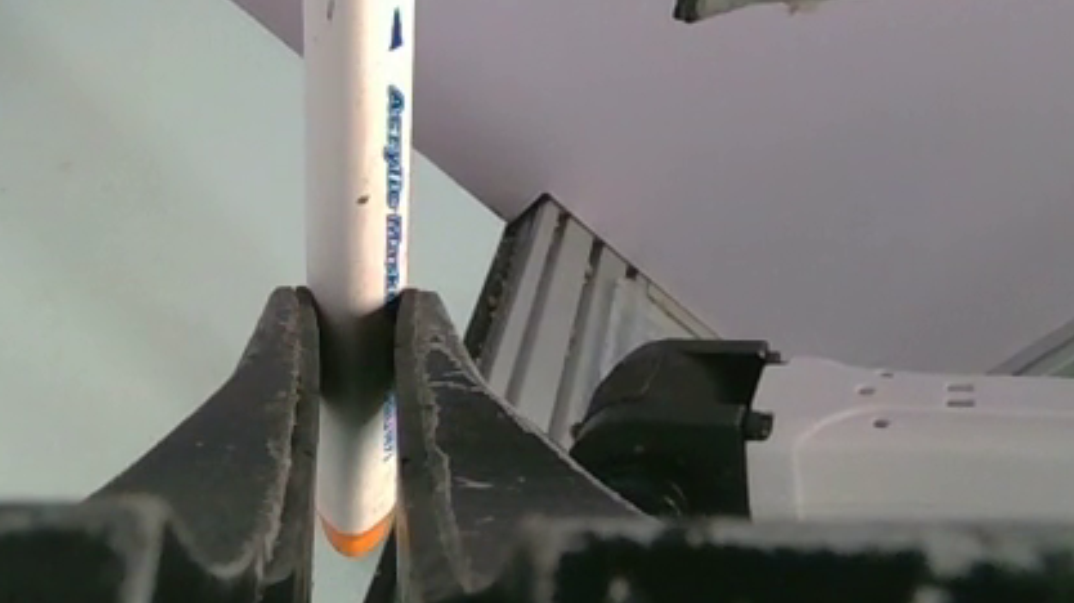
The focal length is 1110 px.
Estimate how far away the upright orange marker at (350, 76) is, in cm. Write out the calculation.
Actual size ≈ 1.2 cm
Edges: (305, 76), (413, 76)
Apparent size = 413 − 305 = 108 px
Depth = focal length × actual size ÷ apparent size = 1110 × 1.2 ÷ 108 = 12.3 cm
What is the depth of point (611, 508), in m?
0.078
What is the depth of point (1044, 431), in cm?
34.2
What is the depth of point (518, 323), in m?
0.621
